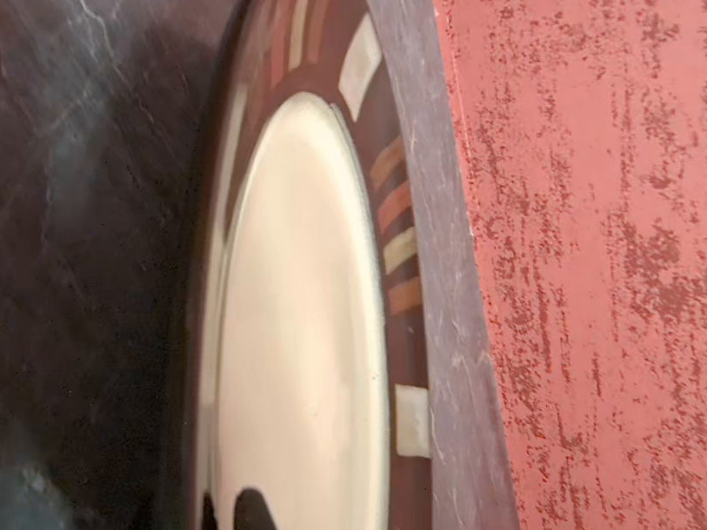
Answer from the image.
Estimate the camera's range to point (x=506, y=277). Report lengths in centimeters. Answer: About 50.1 centimeters from the camera.
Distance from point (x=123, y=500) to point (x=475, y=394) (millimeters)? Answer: Looks like 343 millimeters.
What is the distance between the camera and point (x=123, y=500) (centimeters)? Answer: Roughly 12.6 centimeters from the viewpoint.
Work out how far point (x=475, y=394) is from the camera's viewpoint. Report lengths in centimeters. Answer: Roughly 44.4 centimeters.
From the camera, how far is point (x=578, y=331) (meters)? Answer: I'd estimate 0.502 meters.
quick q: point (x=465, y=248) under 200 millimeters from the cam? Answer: Nope.
